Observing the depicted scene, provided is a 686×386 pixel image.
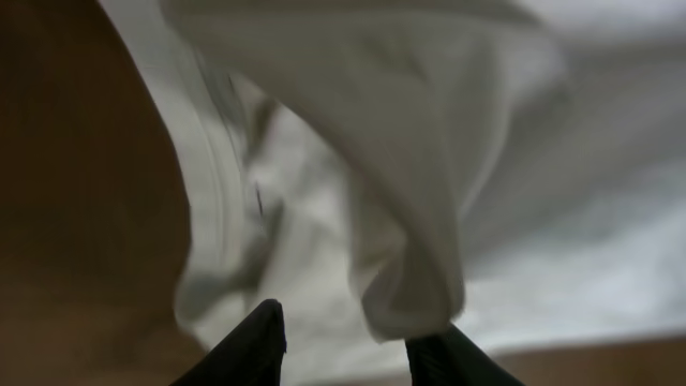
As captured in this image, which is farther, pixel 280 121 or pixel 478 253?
pixel 478 253

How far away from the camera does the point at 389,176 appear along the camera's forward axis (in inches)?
5.15

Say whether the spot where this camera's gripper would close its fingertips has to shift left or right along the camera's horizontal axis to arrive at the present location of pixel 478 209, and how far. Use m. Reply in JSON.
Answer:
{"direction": "right", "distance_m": 0.057}

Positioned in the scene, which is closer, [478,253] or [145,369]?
[478,253]

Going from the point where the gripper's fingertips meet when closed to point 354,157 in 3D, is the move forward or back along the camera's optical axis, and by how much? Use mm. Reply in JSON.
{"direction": "forward", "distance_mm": 31}

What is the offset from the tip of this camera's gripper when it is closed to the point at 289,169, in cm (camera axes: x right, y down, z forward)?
(-1.9, -4.2, 3.2)

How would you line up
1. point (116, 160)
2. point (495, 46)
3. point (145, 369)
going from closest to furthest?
point (495, 46) → point (116, 160) → point (145, 369)

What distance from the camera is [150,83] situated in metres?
0.118

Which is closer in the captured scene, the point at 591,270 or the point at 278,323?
the point at 278,323

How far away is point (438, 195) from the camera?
13.9 centimetres

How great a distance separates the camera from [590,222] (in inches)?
5.81

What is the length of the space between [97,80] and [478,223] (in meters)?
0.155

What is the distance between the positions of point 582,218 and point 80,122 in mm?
202

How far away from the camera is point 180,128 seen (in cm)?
12.6

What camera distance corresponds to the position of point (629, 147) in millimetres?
131

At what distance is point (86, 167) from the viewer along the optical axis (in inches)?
5.34

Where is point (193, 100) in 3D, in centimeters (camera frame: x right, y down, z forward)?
(-5.3, -3.3, 12.1)

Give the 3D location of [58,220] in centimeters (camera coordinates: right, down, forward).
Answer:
(-12.2, 1.1, 14.7)

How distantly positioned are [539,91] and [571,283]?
99 mm

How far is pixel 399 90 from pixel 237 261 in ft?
0.328

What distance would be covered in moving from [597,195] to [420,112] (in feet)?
0.276

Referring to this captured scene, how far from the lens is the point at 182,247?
155mm

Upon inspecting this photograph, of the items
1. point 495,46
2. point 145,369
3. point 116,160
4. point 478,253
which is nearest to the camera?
point 495,46

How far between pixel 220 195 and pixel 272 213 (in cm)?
2.3

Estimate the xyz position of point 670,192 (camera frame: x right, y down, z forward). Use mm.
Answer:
(133, 0, 141)

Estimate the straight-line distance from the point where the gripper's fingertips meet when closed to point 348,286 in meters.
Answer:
0.060

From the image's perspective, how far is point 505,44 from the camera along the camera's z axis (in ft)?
0.366
